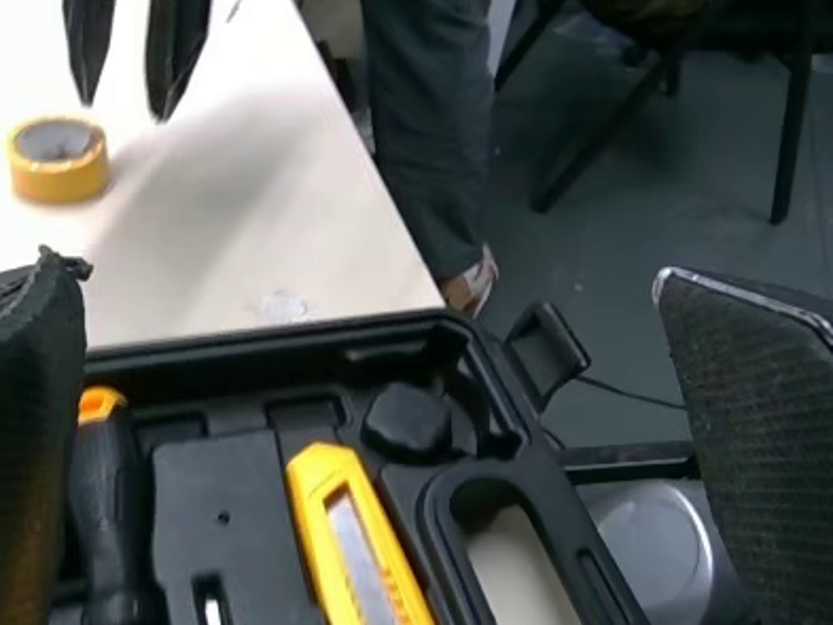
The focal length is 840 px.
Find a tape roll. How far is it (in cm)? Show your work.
Pixel: (58, 155)
Opposite edges: (9, 161), (107, 161)
Size in the image = 107 - 9 = 98 px
Real size ~ 4.7 cm
Distance = focal length * real size / size in the image = 840 * 4.7 / 98 = 40.3 cm
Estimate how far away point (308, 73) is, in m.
0.55
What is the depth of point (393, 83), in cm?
108.1
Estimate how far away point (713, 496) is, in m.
0.09
